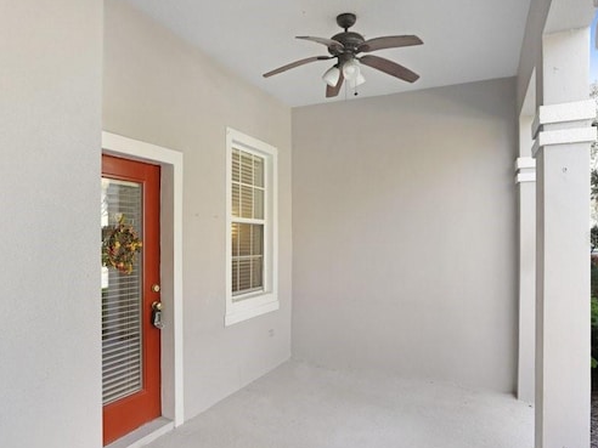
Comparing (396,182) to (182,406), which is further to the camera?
(396,182)

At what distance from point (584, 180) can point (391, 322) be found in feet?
8.68

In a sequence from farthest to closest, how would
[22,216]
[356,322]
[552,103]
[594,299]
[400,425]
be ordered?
[356,322] → [594,299] → [400,425] → [552,103] → [22,216]

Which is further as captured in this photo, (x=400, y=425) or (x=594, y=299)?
(x=594, y=299)

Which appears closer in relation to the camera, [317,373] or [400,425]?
[400,425]

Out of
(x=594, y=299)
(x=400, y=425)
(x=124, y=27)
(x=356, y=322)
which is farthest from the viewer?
(x=356, y=322)

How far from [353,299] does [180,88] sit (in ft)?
9.09

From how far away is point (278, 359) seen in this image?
469 centimetres

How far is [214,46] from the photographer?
11.3 feet

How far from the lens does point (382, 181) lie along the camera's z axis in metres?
4.63

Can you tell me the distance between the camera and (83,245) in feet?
5.33

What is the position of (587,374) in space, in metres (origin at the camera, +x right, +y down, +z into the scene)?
(1.44, 0.76, 2.26)

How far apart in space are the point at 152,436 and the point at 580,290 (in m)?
2.73

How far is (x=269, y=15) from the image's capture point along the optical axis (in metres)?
2.98

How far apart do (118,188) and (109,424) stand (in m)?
1.56

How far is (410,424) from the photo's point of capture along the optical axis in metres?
3.31

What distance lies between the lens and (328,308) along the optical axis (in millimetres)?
4826

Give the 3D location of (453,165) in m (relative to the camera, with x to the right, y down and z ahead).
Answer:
(1.49, -0.56, 4.35)

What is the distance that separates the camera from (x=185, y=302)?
3257 mm

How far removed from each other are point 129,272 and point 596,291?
370 centimetres

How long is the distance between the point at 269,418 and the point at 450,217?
2.54 meters

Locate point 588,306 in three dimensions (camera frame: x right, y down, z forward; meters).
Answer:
(1.45, 0.42, 2.27)

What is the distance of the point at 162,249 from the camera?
3.18 metres
